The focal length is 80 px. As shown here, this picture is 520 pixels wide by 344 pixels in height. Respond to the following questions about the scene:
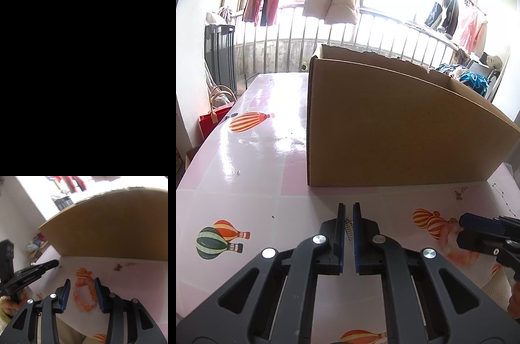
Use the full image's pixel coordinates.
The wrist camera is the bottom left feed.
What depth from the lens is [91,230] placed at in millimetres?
113

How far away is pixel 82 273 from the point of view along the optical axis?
0.515 ft

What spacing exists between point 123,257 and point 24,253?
146.3cm

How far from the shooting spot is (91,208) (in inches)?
3.23

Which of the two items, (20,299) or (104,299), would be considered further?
(20,299)

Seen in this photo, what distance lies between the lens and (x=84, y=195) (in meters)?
1.550

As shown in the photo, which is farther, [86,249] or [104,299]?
[86,249]

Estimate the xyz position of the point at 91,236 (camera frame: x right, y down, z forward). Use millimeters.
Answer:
(12, -38, 123)

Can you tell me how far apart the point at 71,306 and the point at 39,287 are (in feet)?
0.422

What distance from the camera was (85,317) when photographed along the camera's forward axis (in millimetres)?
95

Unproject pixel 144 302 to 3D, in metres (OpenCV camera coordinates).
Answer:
(0.079, 0.055, 0.070)

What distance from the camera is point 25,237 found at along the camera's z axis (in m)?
1.086

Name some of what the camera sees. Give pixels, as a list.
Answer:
- orange-pink bead bracelet (86, 295)

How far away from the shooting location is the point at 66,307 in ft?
0.390

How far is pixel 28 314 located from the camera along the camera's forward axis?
1.63 inches

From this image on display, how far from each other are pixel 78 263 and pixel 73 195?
2.278 meters

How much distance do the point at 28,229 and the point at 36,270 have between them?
1.444m
